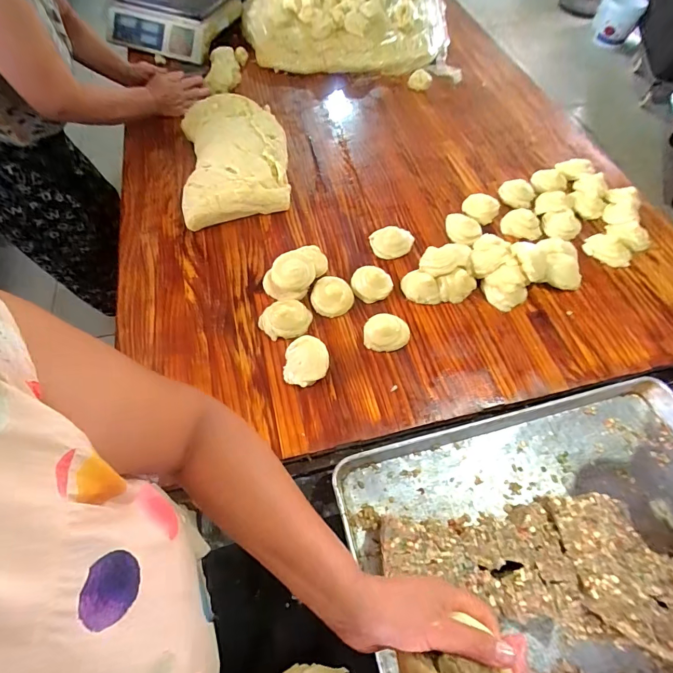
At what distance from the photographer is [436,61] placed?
4.166 feet

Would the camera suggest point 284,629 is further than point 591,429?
No

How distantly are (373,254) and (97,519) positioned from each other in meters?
0.68

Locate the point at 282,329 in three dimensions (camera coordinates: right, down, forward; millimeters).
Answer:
(-98, -13, 685)

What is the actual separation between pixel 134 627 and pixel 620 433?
753 mm

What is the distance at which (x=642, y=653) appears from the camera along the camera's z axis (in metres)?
0.51

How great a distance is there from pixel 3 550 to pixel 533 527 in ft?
1.91

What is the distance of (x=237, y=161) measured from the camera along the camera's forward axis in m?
0.84

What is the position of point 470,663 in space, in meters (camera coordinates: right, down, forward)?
(0.103, 0.253, 0.293)

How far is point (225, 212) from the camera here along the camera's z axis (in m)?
0.81

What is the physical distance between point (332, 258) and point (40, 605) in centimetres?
69.5

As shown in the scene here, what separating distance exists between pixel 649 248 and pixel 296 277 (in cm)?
76.8

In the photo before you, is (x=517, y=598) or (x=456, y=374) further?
(x=456, y=374)

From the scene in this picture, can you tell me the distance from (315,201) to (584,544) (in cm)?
81.6

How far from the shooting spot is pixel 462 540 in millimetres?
521

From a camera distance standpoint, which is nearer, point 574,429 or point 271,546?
point 271,546

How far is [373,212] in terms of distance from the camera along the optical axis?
0.88m

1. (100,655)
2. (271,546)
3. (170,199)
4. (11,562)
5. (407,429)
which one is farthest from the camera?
(170,199)

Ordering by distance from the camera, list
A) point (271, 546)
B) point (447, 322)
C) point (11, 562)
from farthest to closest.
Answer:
point (447, 322) → point (271, 546) → point (11, 562)

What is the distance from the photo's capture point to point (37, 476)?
0.18 m

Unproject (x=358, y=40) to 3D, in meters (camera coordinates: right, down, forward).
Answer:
(0.071, -0.976, 1.252)

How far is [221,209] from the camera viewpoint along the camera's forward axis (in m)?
0.81

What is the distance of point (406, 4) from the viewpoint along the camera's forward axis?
4.087 ft
